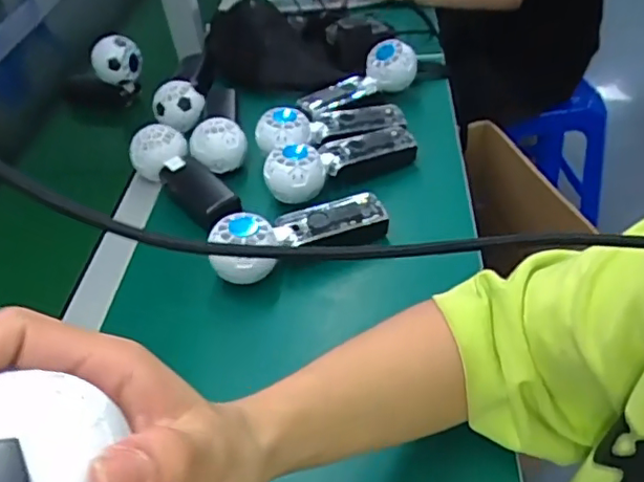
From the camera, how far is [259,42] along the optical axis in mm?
876

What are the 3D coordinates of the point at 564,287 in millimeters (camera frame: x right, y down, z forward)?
(143, 27, 353)

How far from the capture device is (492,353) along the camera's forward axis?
0.374 m

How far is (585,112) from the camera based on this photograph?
1.368 meters

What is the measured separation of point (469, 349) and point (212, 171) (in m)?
0.416

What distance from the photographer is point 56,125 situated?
918mm

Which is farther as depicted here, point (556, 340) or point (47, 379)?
point (556, 340)

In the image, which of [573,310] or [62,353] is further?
[573,310]

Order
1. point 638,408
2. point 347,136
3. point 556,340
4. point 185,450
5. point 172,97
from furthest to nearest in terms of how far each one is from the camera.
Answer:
point 172,97 → point 347,136 → point 556,340 → point 638,408 → point 185,450

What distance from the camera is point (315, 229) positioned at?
56.8 cm

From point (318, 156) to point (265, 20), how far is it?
36.1 centimetres

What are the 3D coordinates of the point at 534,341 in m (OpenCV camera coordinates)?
(0.127, 0.060, 0.359)

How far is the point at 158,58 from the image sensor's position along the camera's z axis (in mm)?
952

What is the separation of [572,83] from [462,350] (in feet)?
3.530

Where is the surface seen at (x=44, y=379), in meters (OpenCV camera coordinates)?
(-0.086, 0.043, 0.187)

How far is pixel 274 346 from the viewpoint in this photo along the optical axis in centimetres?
56.2

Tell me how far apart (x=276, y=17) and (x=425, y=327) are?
0.651 meters

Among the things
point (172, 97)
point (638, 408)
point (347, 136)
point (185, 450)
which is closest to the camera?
point (185, 450)

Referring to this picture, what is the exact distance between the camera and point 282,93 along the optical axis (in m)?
0.842

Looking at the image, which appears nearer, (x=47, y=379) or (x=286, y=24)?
(x=47, y=379)

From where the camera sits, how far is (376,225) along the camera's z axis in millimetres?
587

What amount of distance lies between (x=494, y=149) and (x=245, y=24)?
1.720ft

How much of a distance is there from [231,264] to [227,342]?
0.253 feet
